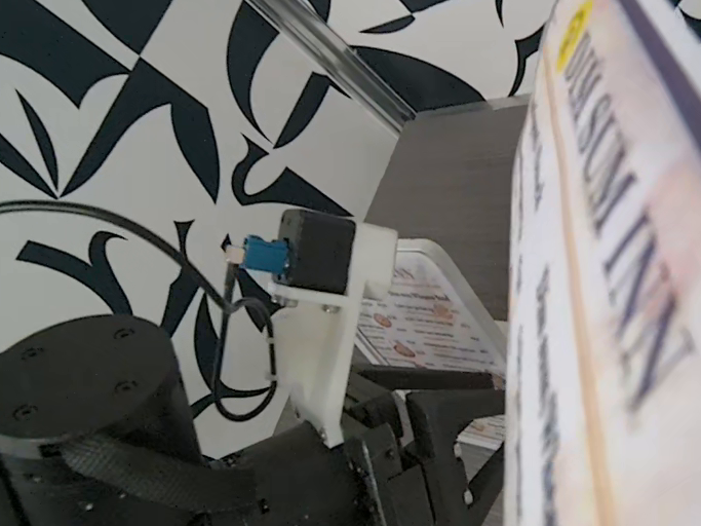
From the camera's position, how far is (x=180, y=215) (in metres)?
0.832

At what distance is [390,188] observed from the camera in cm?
87.1

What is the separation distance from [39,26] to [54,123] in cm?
8.5

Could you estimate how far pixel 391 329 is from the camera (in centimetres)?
50.3

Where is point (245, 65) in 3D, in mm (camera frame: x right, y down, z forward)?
(-110, -215, 866)

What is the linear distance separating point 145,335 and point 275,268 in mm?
62

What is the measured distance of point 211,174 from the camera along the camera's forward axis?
33.49 inches

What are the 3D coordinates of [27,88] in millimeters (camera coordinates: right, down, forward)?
(-288, -153, 749)

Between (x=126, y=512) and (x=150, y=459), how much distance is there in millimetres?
22

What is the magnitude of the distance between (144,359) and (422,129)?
0.663m

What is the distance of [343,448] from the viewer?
0.998ft

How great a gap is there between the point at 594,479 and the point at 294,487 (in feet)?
0.801

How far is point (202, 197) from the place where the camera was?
2.775 feet

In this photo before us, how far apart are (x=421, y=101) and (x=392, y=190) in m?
0.136

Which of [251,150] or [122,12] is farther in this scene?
[251,150]

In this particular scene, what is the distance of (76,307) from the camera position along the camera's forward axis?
0.781 m

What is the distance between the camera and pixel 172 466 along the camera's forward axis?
0.840 feet

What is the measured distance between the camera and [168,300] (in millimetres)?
830

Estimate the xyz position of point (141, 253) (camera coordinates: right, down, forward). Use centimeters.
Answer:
(-20.8, -0.9, 81.3)
